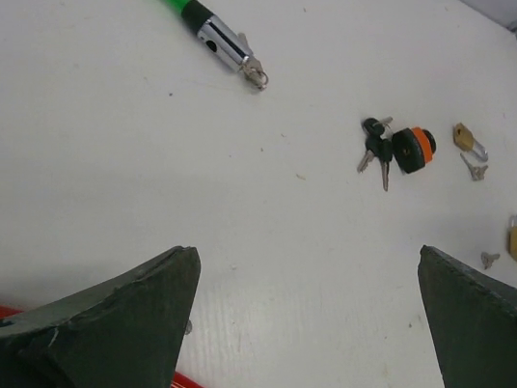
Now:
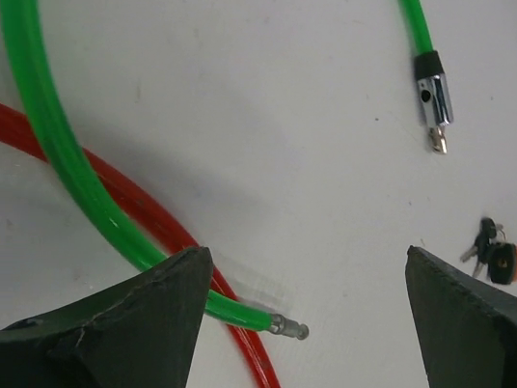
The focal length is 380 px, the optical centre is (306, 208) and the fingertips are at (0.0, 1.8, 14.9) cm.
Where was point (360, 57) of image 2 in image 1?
[113, 47]
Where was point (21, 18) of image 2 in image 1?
out of view
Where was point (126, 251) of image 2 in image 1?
out of view
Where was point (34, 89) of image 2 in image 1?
out of view
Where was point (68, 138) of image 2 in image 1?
out of view
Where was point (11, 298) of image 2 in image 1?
out of view
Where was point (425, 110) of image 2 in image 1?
[223, 58]
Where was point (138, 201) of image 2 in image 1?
out of view
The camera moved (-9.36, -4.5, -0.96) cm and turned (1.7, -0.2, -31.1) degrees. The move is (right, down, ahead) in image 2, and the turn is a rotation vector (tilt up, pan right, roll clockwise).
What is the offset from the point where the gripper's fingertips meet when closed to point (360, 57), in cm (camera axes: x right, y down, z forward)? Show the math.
Same point in image 1: (113, 47)
Lens distortion: small
Corrected for the turn = (113, 47) rotated by (-1.7, 0.2, 31.1) degrees = (224, -15)
Parallax in x = 224 - 360 = -136 px
Pixels from centre = 224 - 306 = -82 px
Depth = (focal length * move right - pixels from centre * move ahead) / parallax = (380 * (-9.36) - (-82) * (-0.96)) / (-136) = (-3556.8 - 78.72) / (-136) = -3635.52 / (-136) = 26.7 cm
Right of the camera = (x - centre x) * depth / focal length = (360 - 306) * 26.7 / 380 = 3.8 cm
Down from the camera = (y - centre y) * depth / focal length = (57 - 208) * 26.7 / 380 = -10.6 cm
Offset = (right, down, depth) - fingertips = (3.8, -10.6, 26.7) - (0.0, 1.8, 14.9) = (3.8, -12.4, 11.8) cm
Would closing now pinch that exact spot? no
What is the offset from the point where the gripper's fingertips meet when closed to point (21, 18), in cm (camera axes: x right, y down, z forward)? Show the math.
Same point in image 1: out of view, so can't triangulate
Depth by eye: about 13.0 cm
Right of the camera: about -9.9 cm
Down from the camera: about -6.6 cm
Offset = (right, down, depth) - fingertips = (-9.9, -6.6, 13.0) - (0.0, 1.8, 14.9) = (-9.9, -8.4, -1.9) cm
Would closing now pinch that exact spot? no
